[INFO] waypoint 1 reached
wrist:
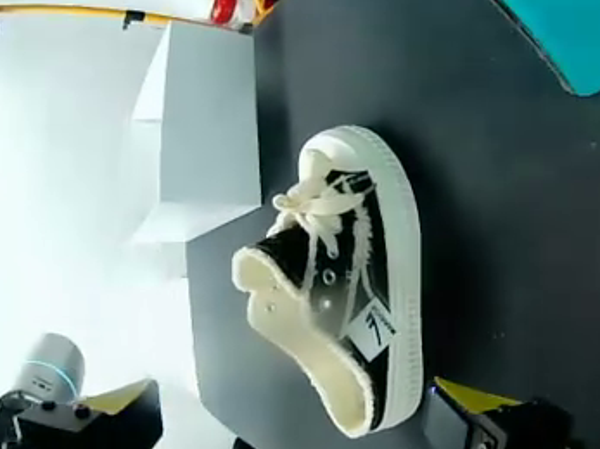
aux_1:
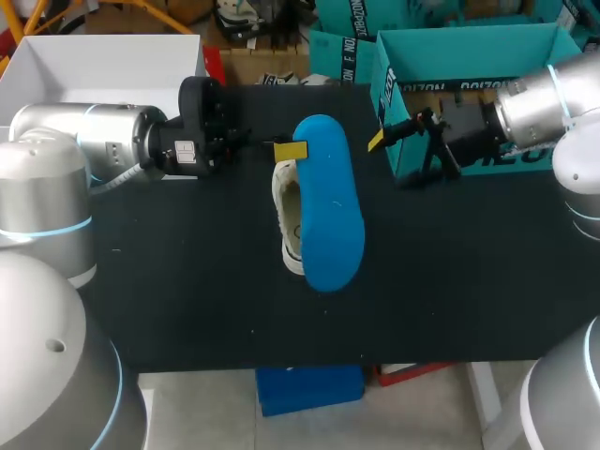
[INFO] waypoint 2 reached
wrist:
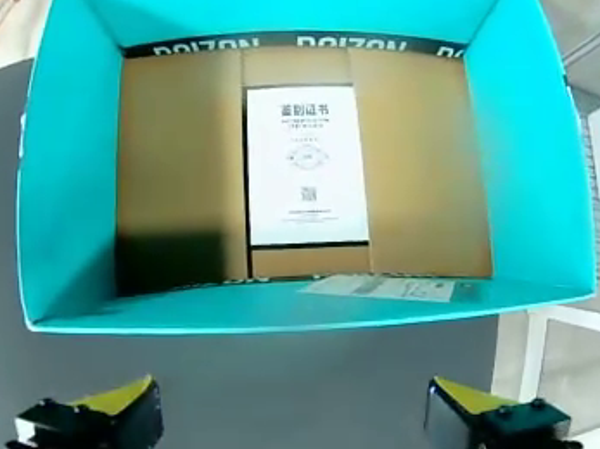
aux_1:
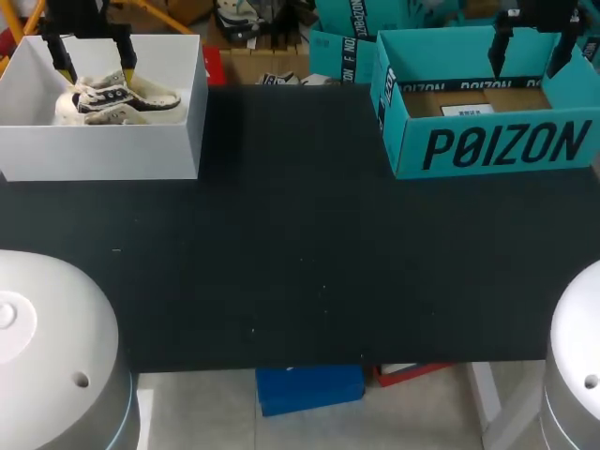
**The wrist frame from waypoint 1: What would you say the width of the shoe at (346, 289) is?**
140 millimeters or so.

